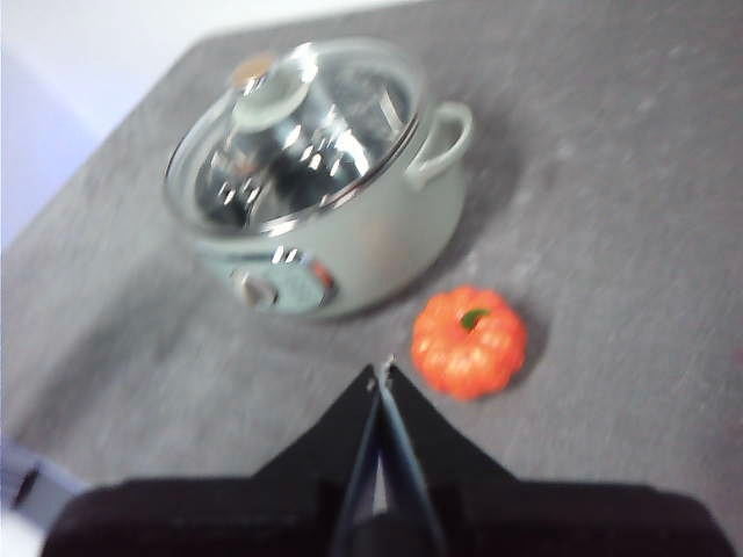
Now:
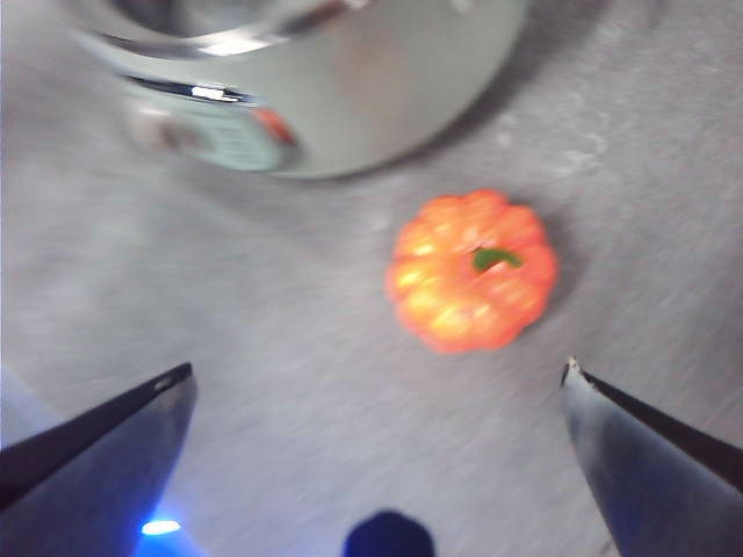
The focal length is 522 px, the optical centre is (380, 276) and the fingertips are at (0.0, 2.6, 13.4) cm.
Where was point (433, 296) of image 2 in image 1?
[443, 353]
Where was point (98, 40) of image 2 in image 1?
[210, 239]
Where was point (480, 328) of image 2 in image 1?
[477, 366]
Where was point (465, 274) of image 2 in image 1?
[460, 334]
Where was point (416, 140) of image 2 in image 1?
[412, 273]
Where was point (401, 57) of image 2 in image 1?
[391, 219]
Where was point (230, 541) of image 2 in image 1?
out of view
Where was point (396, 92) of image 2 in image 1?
[392, 240]
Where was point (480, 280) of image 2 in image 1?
[470, 335]
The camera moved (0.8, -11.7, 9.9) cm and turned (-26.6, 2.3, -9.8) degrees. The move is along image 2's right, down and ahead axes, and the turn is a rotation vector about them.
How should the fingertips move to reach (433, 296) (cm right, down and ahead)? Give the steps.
Match in image 1: (443, 353)
Lens distortion: small
Corrected for the turn = (443, 353) rotated by (26.6, -2.3, 9.8) degrees = (431, 114)
Shift in y = 114 - 296 = -182 px
Pixels from centre = 114 - 276 = -162 px
Depth = (focal length · move down - pixels from centre · move ahead) / shift = (522 · (-11.7) - (-162) · 9.9) / (-182) = (-6107.4 - (-1603.8)) / (-182) = -4503.6 / (-182) = 24.7 cm
Right of the camera = (x - centre x) · depth / focal length = (433 - 380) · 24.7 / 522 = 2.5 cm
Down from the camera = (y - centre y) · depth / focal length = (296 - 276) · 24.7 / 522 = 0.9 cm
From the fingertips = (right, down, depth) - fingertips = (2.5, 0.9, 24.7) - (0.0, 2.6, 13.4) = (2.5, -1.7, 11.3) cm
Between the fingers? no
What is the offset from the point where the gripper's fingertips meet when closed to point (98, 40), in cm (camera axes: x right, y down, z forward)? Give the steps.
Match in image 1: (210, 239)
Lens distortion: small
Corrected for the turn = (210, 239) rotated by (26.6, -2.3, 9.8) degrees = (188, -74)
Shift in y = -74 - 40 = -114 px
Pixels from centre = -74 - 276 = -350 px
Depth = (focal length · move down - pixels from centre · move ahead) / shift = (522 · (-11.7) - (-350) · 9.9) / (-114) = (-6107.4 - (-3465)) / (-114) = -2642.4 / (-114) = 23.2 cm
Right of the camera = (x - centre x) · depth / focal length = (98 - 380) · 23.2 / 522 = -12.5 cm
Down from the camera = (y - centre y) · depth / focal length = (40 - 276) · 23.2 / 522 = -10.5 cm
From the fingertips = (right, down, depth) - fingertips = (-12.5, -10.5, 23.2) - (0.0, 2.6, 13.4) = (-12.5, -13.1, 9.8) cm
Between the fingers? no
